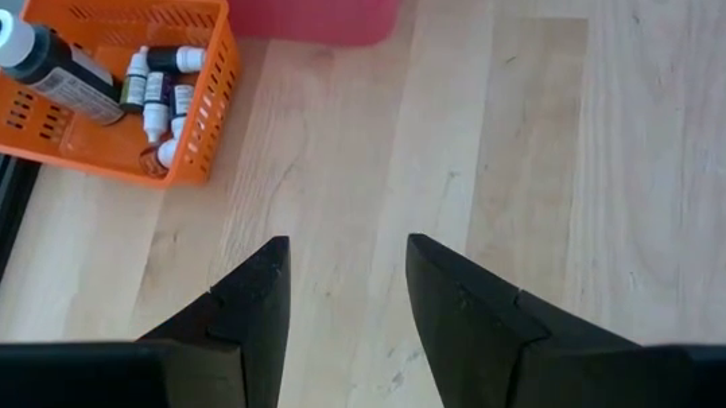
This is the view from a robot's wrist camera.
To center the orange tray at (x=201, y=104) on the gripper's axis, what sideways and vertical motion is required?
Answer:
0.068 metres left and 0.009 metres up in the end effector's frame.
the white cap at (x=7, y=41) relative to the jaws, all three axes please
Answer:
Estimate: 0.165 metres left, 0.044 metres up and 0.137 metres forward.
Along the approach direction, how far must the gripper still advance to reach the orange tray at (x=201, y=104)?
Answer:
0.144 metres.
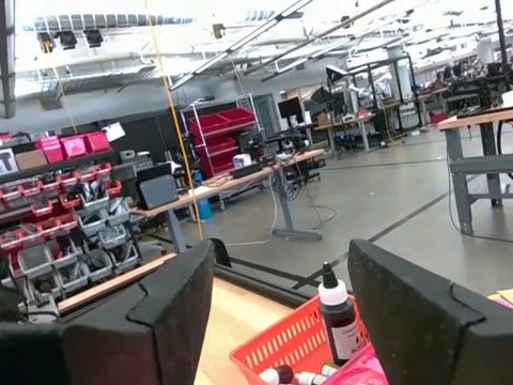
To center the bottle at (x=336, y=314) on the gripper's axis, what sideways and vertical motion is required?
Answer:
0.077 metres right and 0.172 metres down in the end effector's frame.
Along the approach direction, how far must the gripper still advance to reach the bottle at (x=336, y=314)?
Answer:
0.178 metres.
